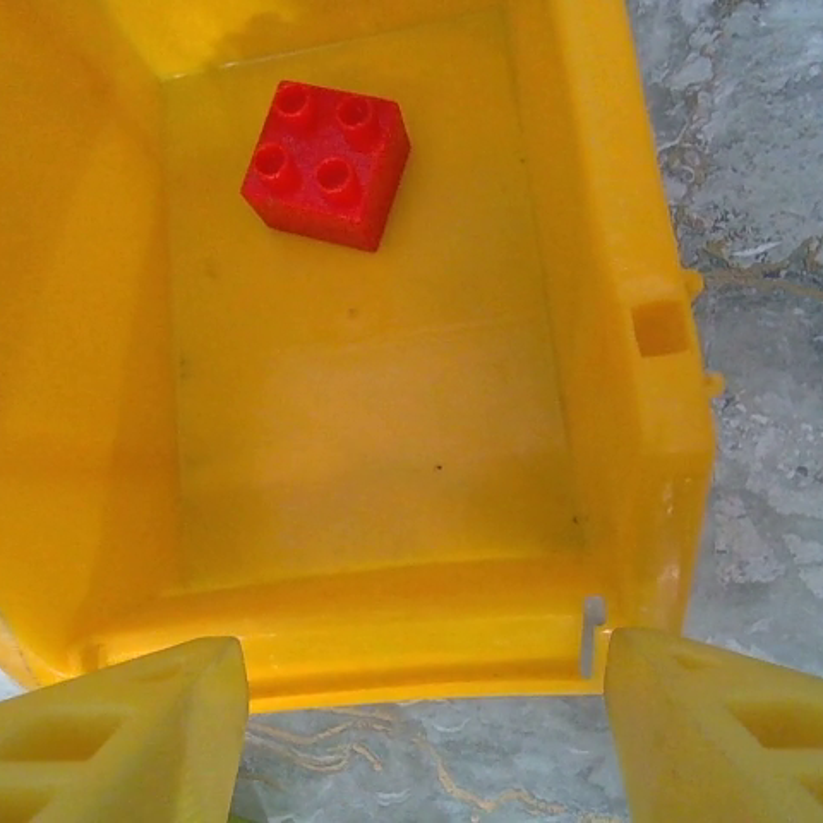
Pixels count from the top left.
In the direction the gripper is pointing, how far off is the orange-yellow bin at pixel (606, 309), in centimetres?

1.8 cm more.

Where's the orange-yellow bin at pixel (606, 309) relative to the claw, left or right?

From what I can see, right.

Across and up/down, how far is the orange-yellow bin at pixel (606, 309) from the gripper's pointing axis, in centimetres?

The gripper should go 2.4 cm right and 4.6 cm up.

